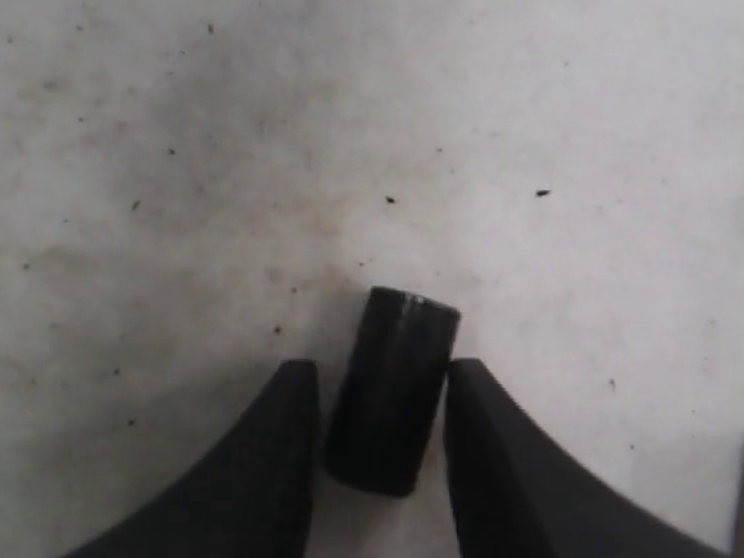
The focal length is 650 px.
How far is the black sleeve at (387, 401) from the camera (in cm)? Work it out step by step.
True size ≈ 3.4 cm
Opposite edges: (361, 489), (419, 297)
Apparent size = √((419 − 361)² + (489 − 297)²) = 201 px
Distance from the camera = focal length × true size / apparent size = 650 × 3.4 / 201 = 11.0 cm
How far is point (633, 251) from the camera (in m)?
0.143
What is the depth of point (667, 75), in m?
0.149
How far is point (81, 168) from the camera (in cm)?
11.6
